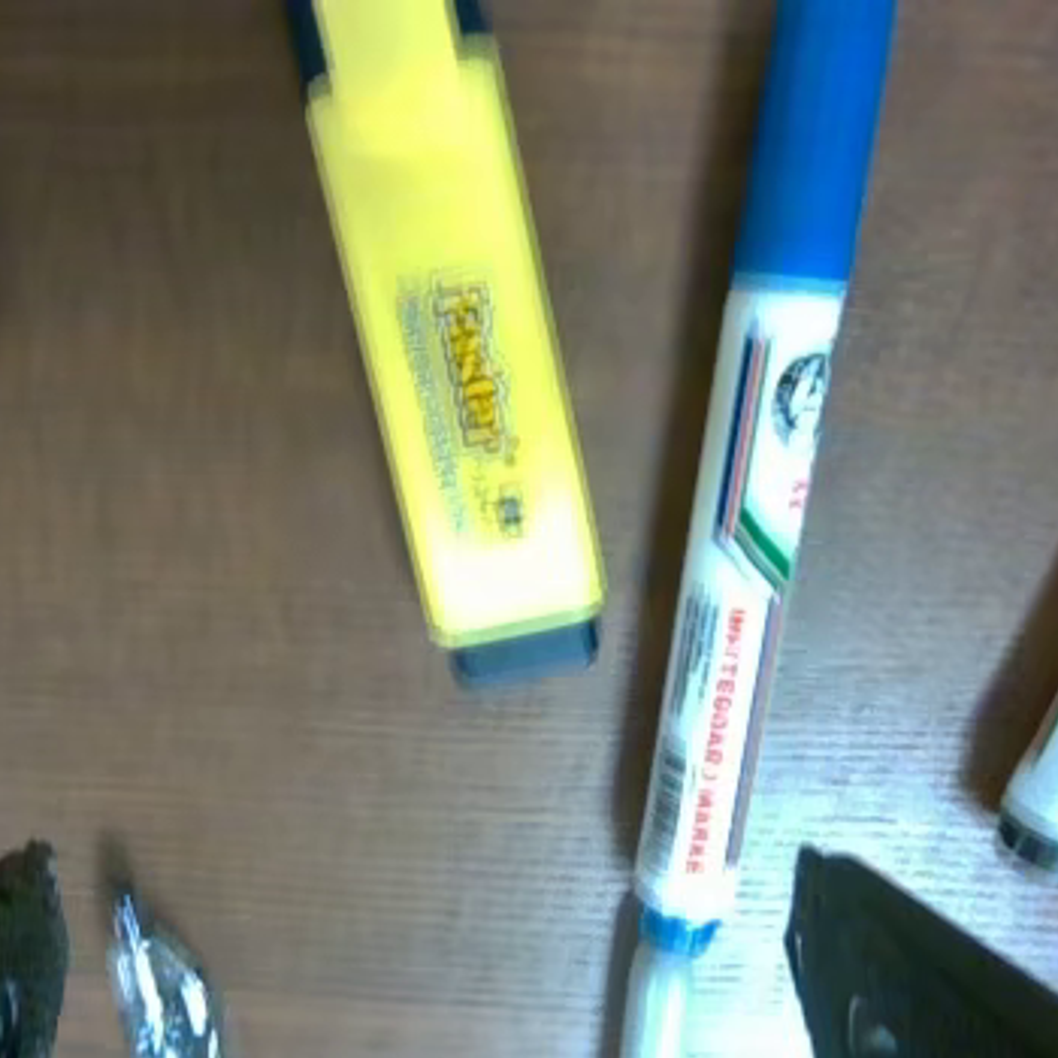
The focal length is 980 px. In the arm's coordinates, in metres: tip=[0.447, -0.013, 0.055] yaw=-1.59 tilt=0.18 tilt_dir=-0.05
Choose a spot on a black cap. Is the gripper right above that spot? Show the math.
Black cap: at (1044, 860)
Spot straight below the gripper: (434, 662)
Offset right in the image ≈ 0.094 m
Offset up in the image ≈ -0.027 m
Image right, in the arm's axes = (cos(yaw), sin(yaw)) = (cos(-1.59), sin(-1.59)) = (-0.019, -1.000)
Image up, in the arm's axes = (-sin(yaw), cos(yaw)) = (1.000, -0.019)
Move = offset right × image right + offset up × image up = 0.094 × (-0.019, -1.000) + (-0.027) × (1.000, -0.019) = (-0.029, -0.093) m
Target = tip + move = (0.447, -0.013) + (-0.029, -0.093) = (0.418, -0.106) m
Length of the move = √((-0.029)² + (-0.093)²) = 0.097 m
Lined up (within 0.02 m)? 0.097 ≥ 0.02, so no
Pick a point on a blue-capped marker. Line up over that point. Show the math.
Blue-capped marker: at (769, 409)
Spot straight below the gripper: (434, 662)
Offset right in the image ≈ 0.044 m
Offset up in the image ≈ 0.042 m
Image right, in the arm's axes = (cos(yaw), sin(yaw)) = (cos(-1.59), sin(-1.59)) = (-0.019, -1.000)
Image up, in the arm's axes = (-sin(yaw), cos(yaw)) = (1.000, -0.019)
Move = offset right × image right + offset up × image up = 0.044 × (-0.019, -1.000) + 0.042 × (1.000, -0.019) = (0.041, -0.045) m
Target = tip + move = (0.447, -0.013) + (0.041, -0.045) = (0.488, -0.058) m
Length of the move = √(0.041² + (-0.045)²) = 0.061 m
Lined up before the move (within 0.02 m)? 0.061 ≥ 0.02, so no
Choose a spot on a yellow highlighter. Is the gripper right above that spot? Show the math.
Yellow highlighter: at (406, 110)
Spot straight below the gripper: (434, 662)
Offset right in the image ≈ -0.004 m
Offset up in the image ≈ 0.079 m
Image right, in the arm's axes = (cos(yaw), sin(yaw)) = (cos(-1.59), sin(-1.59)) = (-0.019, -1.000)
Image up, in the arm's axes = (-sin(yaw), cos(yaw)) = (1.000, -0.019)
Move = offset right × image right + offset up × image up = -0.004 × (-0.019, -1.000) + 0.079 × (1.000, -0.019) = (0.079, 0.002) m
Target = tip + move = (0.447, -0.013) + (0.079, 0.002) = (0.526, -0.011) m
Length of the move = √(0.079² + 0.002²) = 0.079 m
Lined up (within 0.02 m)? 0.079 ≥ 0.02, so no
